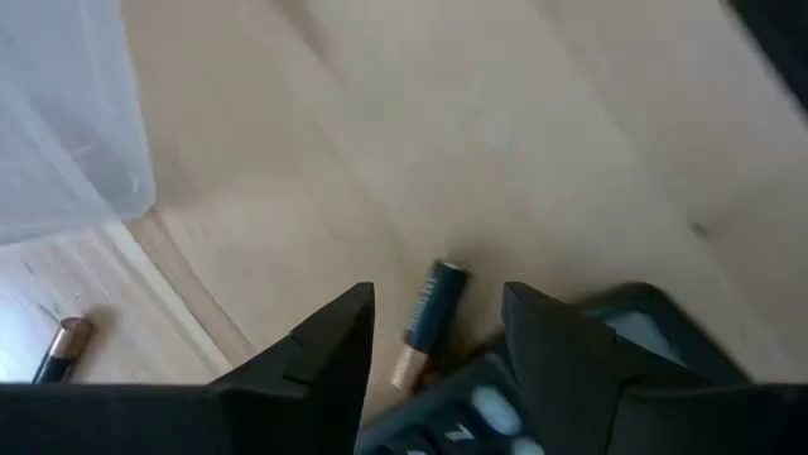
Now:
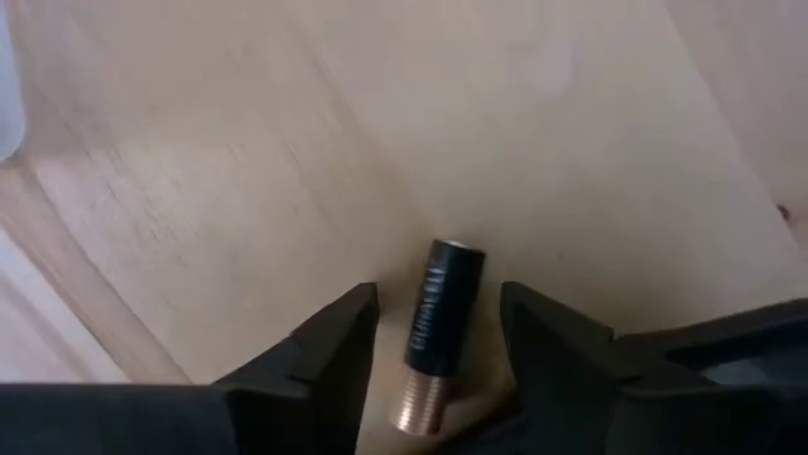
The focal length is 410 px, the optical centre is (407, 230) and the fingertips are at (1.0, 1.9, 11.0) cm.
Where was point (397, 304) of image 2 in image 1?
[395, 298]
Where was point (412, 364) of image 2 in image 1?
[407, 342]
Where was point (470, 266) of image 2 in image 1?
[459, 282]
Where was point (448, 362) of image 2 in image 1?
[436, 343]
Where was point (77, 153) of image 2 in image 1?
[185, 206]
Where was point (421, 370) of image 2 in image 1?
[414, 348]
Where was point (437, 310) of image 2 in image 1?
[429, 306]
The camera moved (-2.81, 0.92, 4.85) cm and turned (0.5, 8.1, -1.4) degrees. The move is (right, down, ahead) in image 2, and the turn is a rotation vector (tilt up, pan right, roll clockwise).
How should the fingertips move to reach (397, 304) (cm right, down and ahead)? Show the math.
Same point in image 1: (395, 298)
Lens distortion: small
Corrected for the turn = (395, 298) rotated by (-0.5, -8.1, 1.4) degrees = (335, 302)
Disparity in x = 335 − 397 = -62 px
Pixels from centre = 335 − 407 = -72 px
Depth = (focal length × move right − pixels from centre × move ahead) ÷ disparity = (410 × (-2.81) − (-72) × 4.85) ÷ (-62) = (-1152.1 − (-349.2)) ÷ (-62) = -802.9 ÷ (-62) = 12.9 cm
Right of the camera = (x − centre x) × depth ÷ focal length = (397 − 407) × 12.9 ÷ 410 = -0.3 cm
Down from the camera = (y − centre y) × depth ÷ focal length = (304 − 230) × 12.9 ÷ 410 = 2.3 cm
Offset = (right, down, depth) − fingertips = (-0.3, 2.3, 12.9) − (1.0, 1.9, 11.0) = (-1.3, 0.4, 1.9) cm
Would closing now pinch that exact spot? no
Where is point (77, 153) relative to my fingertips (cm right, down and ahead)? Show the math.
Same point in image 1: (185, 206)
Lens distortion: small
Corrected for the turn = (185, 206) rotated by (-0.5, -8.1, 1.4) degrees = (104, 201)
Disparity in y = 201 − 153 = 48 px
Pixels from centre = 201 − 230 = -29 px
Depth = (focal length × move down − pixels from centre × move ahead) ÷ disparity = (410 × 0.92 − (-29) × 4.85) ÷ 48 = (377.2 − (-140.65)) ÷ 48 = 517.85 ÷ 48 = 10.8 cm
Right of the camera = (x − centre x) × depth ÷ focal length = (77 − 407) × 10.8 ÷ 410 = -8.7 cm
Down from the camera = (y − centre y) × depth ÷ focal length = (153 − 230) × 10.8 ÷ 410 = -2.0 cm
Offset = (right, down, depth) − fingertips = (-8.7, -2.0, 10.8) − (1.0, 1.9, 11.0) = (-9.7, -3.9, -0.2) cm
Would closing now pinch that exact spot? no
